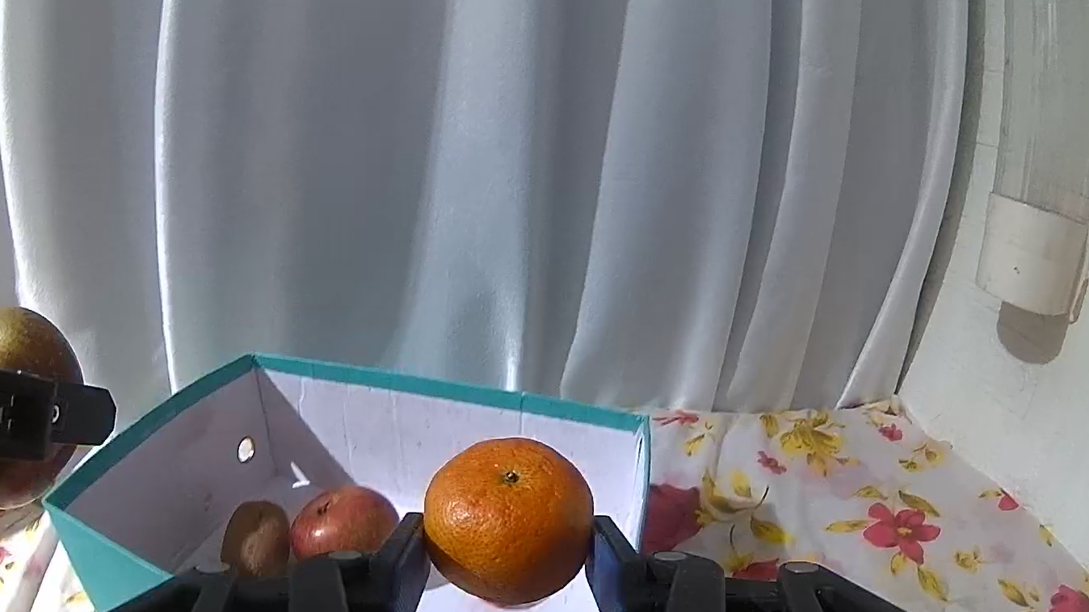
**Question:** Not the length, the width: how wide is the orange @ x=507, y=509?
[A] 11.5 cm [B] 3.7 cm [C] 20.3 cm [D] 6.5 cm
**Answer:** [B] 3.7 cm

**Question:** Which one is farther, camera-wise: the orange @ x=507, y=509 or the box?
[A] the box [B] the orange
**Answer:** [A] the box

